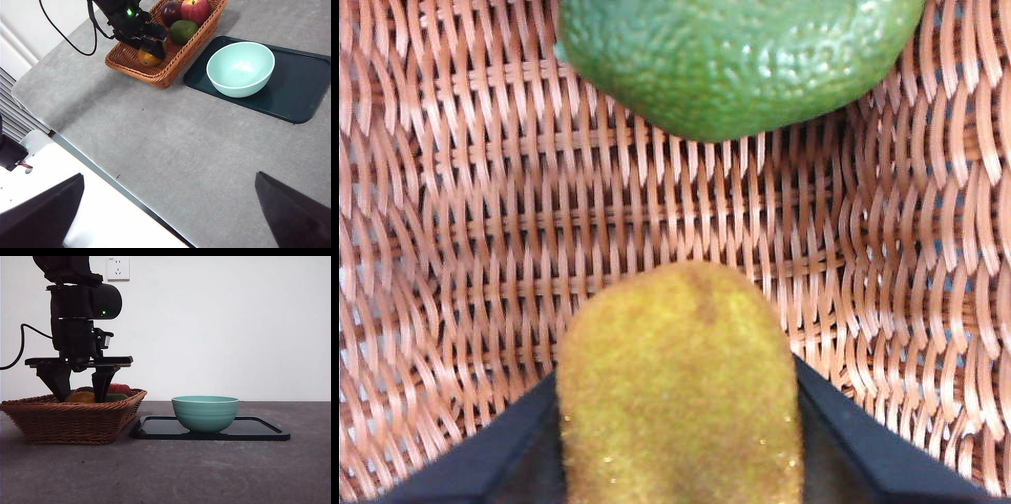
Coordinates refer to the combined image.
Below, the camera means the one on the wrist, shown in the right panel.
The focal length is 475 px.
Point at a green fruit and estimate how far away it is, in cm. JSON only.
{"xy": [737, 52], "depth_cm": 10.0}
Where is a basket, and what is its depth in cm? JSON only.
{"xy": [655, 210], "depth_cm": 15.1}
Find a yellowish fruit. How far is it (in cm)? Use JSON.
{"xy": [675, 388], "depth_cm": 8.6}
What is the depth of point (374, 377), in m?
0.14
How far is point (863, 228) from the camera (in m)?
0.14
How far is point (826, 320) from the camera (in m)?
0.15
